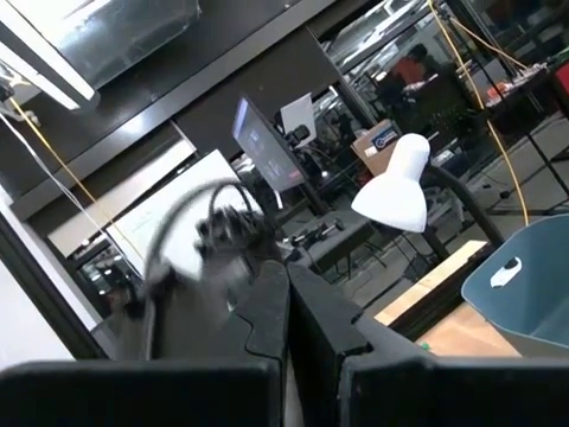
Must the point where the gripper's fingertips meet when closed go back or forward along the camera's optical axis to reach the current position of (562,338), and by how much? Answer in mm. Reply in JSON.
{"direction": "forward", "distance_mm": 415}

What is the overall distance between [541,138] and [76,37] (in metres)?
3.970

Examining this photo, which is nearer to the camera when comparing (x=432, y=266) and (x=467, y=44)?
(x=432, y=266)

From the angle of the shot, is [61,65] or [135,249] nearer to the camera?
[61,65]

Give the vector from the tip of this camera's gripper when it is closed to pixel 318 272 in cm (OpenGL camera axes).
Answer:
(9.4, -15.3, -102.8)

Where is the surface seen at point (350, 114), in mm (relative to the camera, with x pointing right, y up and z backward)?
(600, 918, -3625)

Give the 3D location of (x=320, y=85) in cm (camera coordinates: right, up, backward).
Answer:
(33.7, 122.3, -372.4)

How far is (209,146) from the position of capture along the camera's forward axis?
3576 millimetres

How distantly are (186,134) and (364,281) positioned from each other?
2.127 metres

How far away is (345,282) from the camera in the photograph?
3577 millimetres

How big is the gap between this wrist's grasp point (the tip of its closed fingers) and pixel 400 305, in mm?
819

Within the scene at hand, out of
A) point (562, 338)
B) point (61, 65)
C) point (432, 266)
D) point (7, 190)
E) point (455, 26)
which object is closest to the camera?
point (562, 338)

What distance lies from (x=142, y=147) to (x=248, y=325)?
3719 mm

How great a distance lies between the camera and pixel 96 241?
348.3cm

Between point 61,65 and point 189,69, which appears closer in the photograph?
point 61,65

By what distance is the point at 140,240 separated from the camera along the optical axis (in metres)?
3.455

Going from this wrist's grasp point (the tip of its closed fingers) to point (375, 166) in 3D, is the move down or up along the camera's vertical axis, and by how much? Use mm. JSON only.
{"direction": "up", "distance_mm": 316}

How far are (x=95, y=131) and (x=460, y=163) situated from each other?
3.052 metres

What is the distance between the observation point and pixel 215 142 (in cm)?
358.5

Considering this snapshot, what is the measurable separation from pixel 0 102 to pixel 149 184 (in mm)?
1328

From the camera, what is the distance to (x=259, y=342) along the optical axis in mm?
62

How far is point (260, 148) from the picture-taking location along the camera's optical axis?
135.7cm

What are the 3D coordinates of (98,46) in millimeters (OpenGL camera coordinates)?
(-1467, 1316, -2905)

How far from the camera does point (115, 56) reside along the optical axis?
3.029 meters

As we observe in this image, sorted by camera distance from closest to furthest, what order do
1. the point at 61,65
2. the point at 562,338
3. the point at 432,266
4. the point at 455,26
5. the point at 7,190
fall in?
the point at 562,338 < the point at 61,65 < the point at 432,266 < the point at 7,190 < the point at 455,26

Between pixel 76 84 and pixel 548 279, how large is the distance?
2436mm

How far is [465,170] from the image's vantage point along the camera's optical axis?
10.043ft
